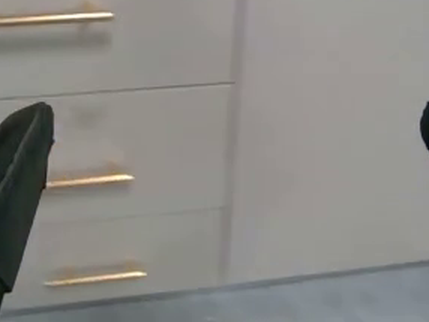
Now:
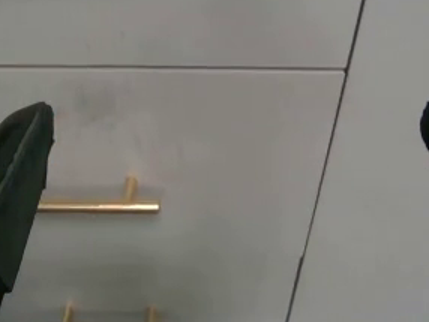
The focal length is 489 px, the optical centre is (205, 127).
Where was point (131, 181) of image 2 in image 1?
[110, 164]
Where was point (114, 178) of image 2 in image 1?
[98, 162]
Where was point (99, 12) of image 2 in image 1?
[88, 63]
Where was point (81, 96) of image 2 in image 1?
[77, 111]
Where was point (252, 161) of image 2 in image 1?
[182, 141]
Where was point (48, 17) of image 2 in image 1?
[59, 68]
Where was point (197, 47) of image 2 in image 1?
[143, 76]
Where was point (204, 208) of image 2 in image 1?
[156, 177]
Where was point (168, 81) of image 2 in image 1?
[128, 97]
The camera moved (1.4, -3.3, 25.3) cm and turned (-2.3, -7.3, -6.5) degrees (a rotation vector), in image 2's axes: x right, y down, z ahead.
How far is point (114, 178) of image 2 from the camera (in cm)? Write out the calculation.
Same point in image 1: (98, 162)
Lens distortion: small
Corrected for the turn = (98, 162) rotated by (2.3, 7.3, 6.5) degrees = (160, 133)
Parallax in x = 160 - 114 = 46 px
Pixels from centre = 160 - 205 = -45 px
Depth = (focal length * move right - pixels from centre * move ahead) / parallax = (489 * 1.4 - (-45) * 25.3) / 46 = (684.6 - (-1138.5)) / 46 = 1823.1 / 46 = 39.6 cm
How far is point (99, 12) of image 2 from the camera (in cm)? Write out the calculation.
Same point in image 1: (88, 63)
Lens distortion: small
Corrected for the turn = (88, 63) rotated by (2.3, 7.3, 6.5) degrees = (161, 35)
Parallax in x = 161 - 99 = 62 px
Pixels from centre = 161 - 205 = -44 px
Depth = (focal length * move right - pixels from centre * move ahead) / parallax = (489 * 1.4 - (-44) * 25.3) / 62 = (684.6 - (-1113.2)) / 62 = 1797.8 / 62 = 29.0 cm
